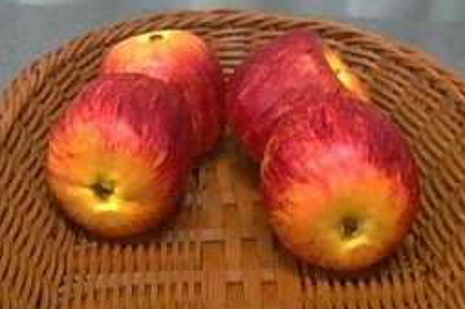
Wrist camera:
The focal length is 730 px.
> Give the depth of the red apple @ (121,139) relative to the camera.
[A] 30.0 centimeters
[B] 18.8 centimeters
A
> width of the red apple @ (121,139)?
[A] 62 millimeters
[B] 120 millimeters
A
